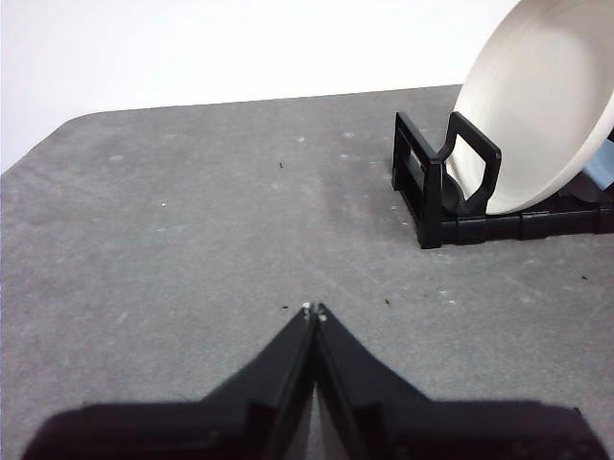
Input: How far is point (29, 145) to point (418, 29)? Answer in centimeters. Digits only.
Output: 68.3
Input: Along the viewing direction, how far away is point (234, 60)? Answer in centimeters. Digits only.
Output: 71.1
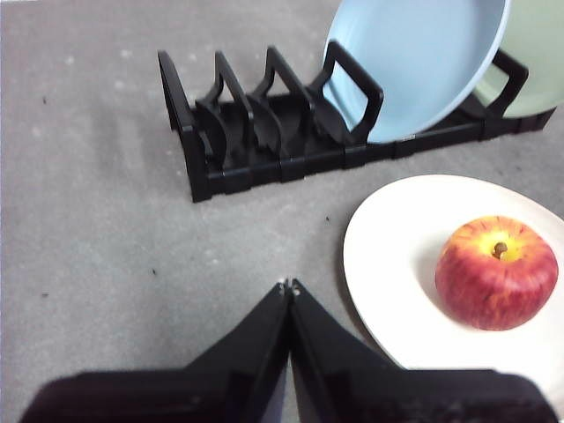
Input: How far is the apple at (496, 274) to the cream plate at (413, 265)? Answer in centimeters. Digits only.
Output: 7.2
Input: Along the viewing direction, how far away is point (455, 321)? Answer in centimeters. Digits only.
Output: 28.0
